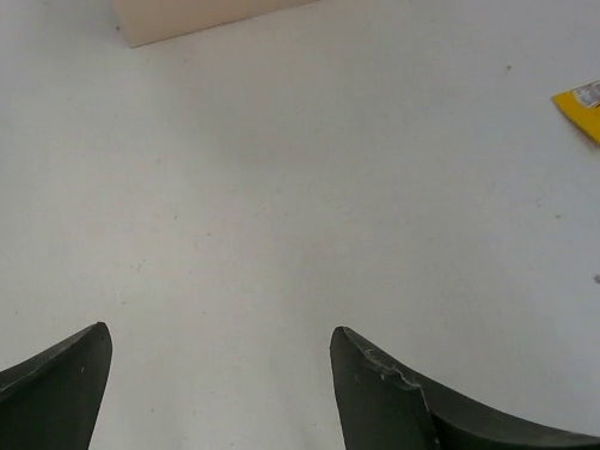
How far do the fingertips need to slide left or right to match up with the small flat yellow wrapper? -> 293 millimeters right
Give the depth of the small flat yellow wrapper relative to the camera. -> 376 millimeters
